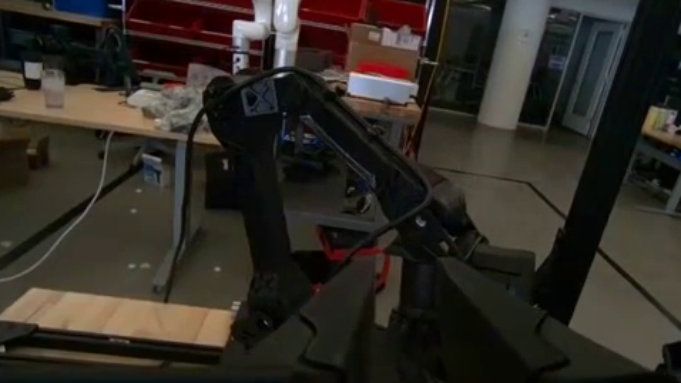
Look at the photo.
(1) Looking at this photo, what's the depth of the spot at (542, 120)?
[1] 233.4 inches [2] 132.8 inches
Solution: [1] 233.4 inches
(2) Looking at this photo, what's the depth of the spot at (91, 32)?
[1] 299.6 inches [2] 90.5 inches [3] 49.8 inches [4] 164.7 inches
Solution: [4] 164.7 inches
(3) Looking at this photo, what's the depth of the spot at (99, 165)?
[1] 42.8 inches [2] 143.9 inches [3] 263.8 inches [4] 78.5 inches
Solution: [2] 143.9 inches
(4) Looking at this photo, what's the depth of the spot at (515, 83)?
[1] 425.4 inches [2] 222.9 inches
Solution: [2] 222.9 inches
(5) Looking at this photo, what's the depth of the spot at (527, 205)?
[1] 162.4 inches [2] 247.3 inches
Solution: [1] 162.4 inches
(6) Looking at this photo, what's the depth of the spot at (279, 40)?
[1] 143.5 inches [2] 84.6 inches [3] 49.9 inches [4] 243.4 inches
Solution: [2] 84.6 inches
